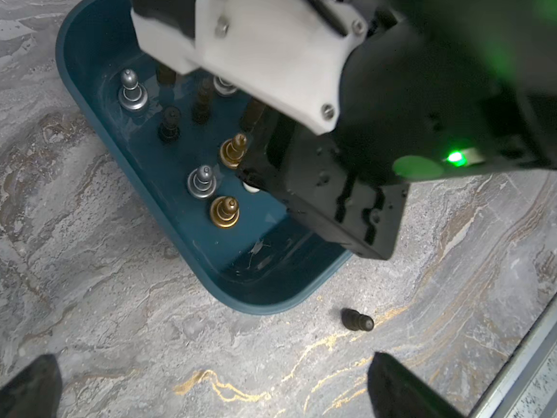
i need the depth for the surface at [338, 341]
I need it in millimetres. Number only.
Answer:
279
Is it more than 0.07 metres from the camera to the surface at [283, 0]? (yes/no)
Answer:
yes
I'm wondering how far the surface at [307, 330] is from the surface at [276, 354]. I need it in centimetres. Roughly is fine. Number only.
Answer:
3
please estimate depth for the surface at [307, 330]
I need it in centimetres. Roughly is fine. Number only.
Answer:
27
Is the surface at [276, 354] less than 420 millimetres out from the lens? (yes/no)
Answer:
yes
